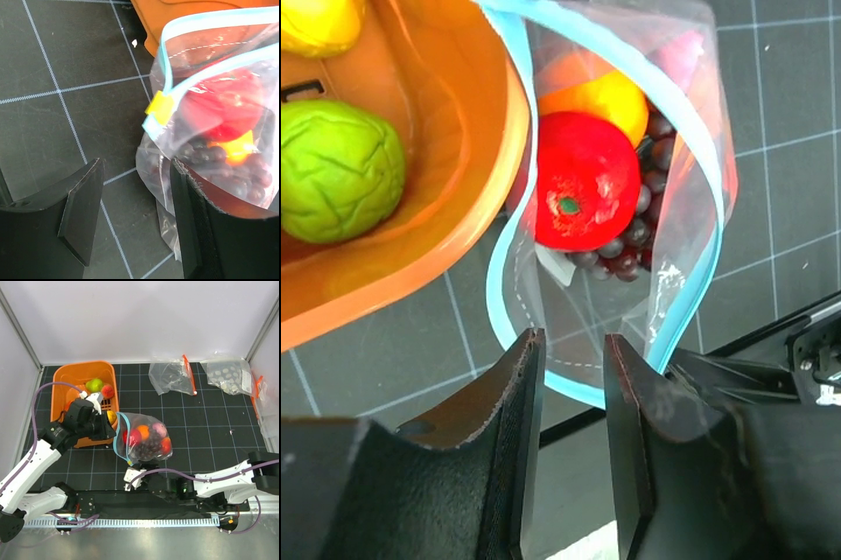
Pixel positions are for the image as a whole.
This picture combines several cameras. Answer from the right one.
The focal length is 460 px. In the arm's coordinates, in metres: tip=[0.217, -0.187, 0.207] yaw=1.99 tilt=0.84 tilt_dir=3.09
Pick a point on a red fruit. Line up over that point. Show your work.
Red fruit: at (586, 194)
Where the gripper would land: (449, 271)
Offset right in the picture ≈ 0.047 m
Offset up in the picture ≈ 0.050 m
Picture right, in the arm's axes = (cos(yaw), sin(yaw)) = (cos(1.99), sin(1.99)) = (-0.407, 0.913)
Picture up, in the arm's axes = (-sin(yaw), cos(yaw)) = (-0.913, -0.407)
Move = offset right × picture right + offset up × picture up = 0.047 × (-0.407, 0.913) + 0.050 × (-0.913, -0.407) = (-0.065, 0.023) m
Target = tip + move = (0.217, -0.187) + (-0.065, 0.023) = (0.152, -0.164) m
Length of the move = √((-0.065)² + 0.023²) = 0.069 m
Lined up before the move (within 0.02 m)? 0.069 ≥ 0.02, so no
